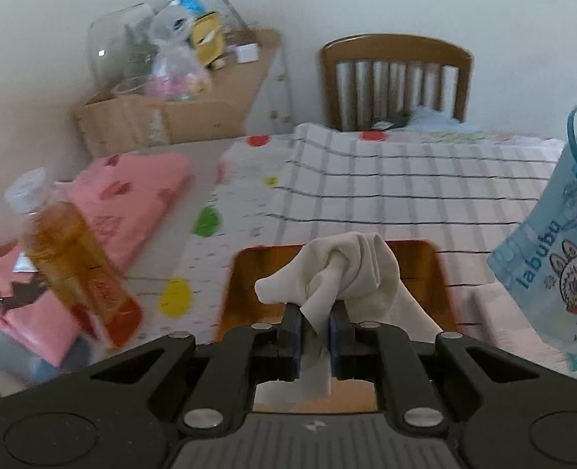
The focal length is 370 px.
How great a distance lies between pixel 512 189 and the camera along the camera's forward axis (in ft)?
1.45

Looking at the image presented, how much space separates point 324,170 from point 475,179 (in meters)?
0.21

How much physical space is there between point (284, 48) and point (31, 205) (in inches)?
40.79

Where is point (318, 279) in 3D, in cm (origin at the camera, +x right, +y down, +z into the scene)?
(1.1, 1.7, 13.6)

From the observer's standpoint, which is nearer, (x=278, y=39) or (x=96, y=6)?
(x=96, y=6)

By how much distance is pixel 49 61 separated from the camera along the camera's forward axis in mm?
554

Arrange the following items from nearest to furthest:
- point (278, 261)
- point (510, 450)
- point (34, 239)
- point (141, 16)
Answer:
point (510, 450) → point (34, 239) → point (278, 261) → point (141, 16)

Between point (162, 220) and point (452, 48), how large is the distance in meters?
0.90

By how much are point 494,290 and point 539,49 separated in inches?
44.73

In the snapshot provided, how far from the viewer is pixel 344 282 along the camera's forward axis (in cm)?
13.9

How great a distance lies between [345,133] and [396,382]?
1.781 feet

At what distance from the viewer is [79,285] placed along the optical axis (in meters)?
0.29

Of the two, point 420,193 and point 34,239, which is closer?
point 34,239

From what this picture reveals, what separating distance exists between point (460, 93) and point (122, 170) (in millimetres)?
918

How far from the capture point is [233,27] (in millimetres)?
972

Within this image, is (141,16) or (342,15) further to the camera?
(342,15)

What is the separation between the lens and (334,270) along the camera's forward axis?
0.14m

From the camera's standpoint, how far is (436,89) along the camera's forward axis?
39.87 inches

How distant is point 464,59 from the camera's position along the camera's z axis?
88.4cm

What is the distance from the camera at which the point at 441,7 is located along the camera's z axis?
0.93 meters

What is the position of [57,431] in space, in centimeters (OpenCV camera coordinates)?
(-4.1, 3.5, 5.0)

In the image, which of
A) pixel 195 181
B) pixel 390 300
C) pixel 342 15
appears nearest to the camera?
pixel 390 300

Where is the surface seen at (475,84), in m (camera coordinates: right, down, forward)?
(0.630, -0.505, 1.086)
